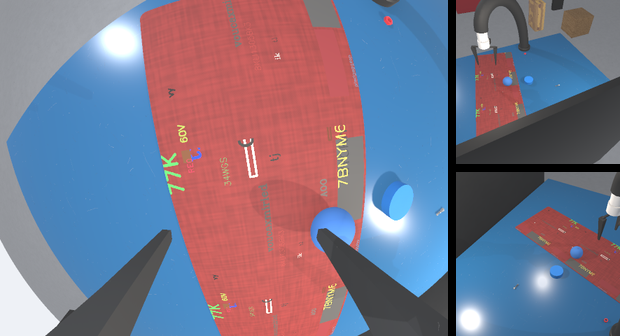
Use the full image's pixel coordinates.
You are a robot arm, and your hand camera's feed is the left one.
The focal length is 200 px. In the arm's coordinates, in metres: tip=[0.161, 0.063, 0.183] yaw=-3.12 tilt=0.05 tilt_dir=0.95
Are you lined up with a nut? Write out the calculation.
Nut: at (388, 21)
Spot straight below the gripper: (242, 182)
Gap right in the image ~ 0.219 m
Gap up in the image ~ 0.239 m
Image right, in the arm's axes = (cos(yaw), sin(yaw)) = (cos(-3.12), sin(-3.12)) = (-1.000, -0.022)
Image up, in the arm's axes = (-sin(yaw), cos(yaw)) = (0.022, -1.000)
Move = gap right * image right + gap up * image up = 0.219 * (-1.000, -0.022) + 0.239 * (0.022, -1.000) = (-0.214, -0.244) m
Goal = tip + move = (0.161, 0.063) + (-0.214, -0.244) = (-0.053, -0.181) m
Length of the move = sqrt((-0.214)**2 + (-0.244)**2) = 0.325 m
Lined up (within 0.02 m)? 0.325 >= 0.02, so no
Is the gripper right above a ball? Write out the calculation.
Ball: at (335, 224)
Spot straight below the gripper: (242, 182)
Gap right in the image ~ 0.101 m
Gap up in the image ~ -0.033 m
Image right, in the arm's axes = (cos(yaw), sin(yaw)) = (cos(-3.12), sin(-3.12)) = (-1.000, -0.022)
Image up, in the arm's axes = (-sin(yaw), cos(yaw)) = (0.022, -1.000)
Move = gap right * image right + gap up * image up = 0.101 * (-1.000, -0.022) + (-0.033) * (0.022, -1.000) = (-0.102, 0.031) m
Goal = tip + move = (0.161, 0.063) + (-0.102, 0.031) = (0.059, 0.094) m
Length of the move = sqrt((-0.102)**2 + 0.031**2) = 0.107 m
Lined up (within 0.02 m)? 0.107 >= 0.02, so no
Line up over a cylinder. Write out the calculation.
Cylinder: at (397, 200)
Spot straight below the gripper: (242, 182)
Gap right in the image ~ 0.227 m
Gap up in the image ~ -0.024 m
Image right, in the arm's axes = (cos(yaw), sin(yaw)) = (cos(-3.12), sin(-3.12)) = (-1.000, -0.022)
Image up, in the arm's axes = (-sin(yaw), cos(yaw)) = (0.022, -1.000)
Move = gap right * image right + gap up * image up = 0.227 * (-1.000, -0.022) + (-0.024) * (0.022, -1.000) = (-0.228, 0.019) m
Goal = tip + move = (0.161, 0.063) + (-0.228, 0.019) = (-0.067, 0.082) m
Length of the move = sqrt((-0.228)**2 + 0.019**2) = 0.229 m
Already lined up (within 0.02 m)? 0.229 >= 0.02, so no
